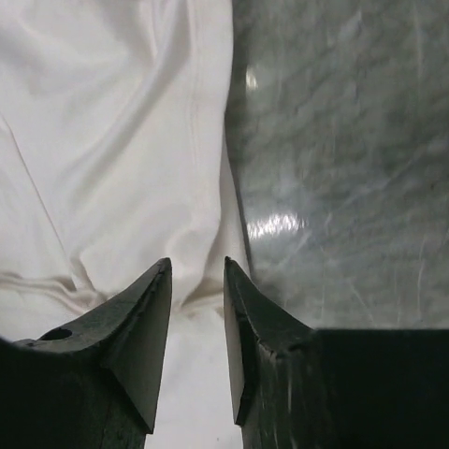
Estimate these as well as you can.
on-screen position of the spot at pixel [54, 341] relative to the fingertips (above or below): Below.
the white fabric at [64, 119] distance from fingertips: 0.146 meters.
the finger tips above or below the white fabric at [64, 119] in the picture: Below.
